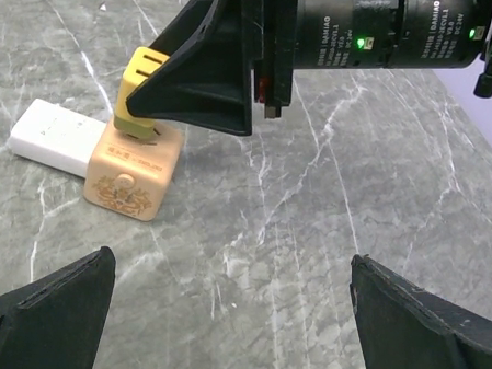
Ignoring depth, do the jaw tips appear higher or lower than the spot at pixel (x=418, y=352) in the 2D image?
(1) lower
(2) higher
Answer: (2) higher
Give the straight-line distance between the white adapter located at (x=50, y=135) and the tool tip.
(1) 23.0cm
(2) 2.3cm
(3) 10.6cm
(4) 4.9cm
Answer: (1) 23.0cm
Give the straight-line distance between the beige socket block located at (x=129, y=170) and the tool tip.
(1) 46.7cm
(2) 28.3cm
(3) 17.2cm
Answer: (3) 17.2cm
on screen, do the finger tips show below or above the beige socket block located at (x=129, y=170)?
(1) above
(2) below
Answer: (2) below
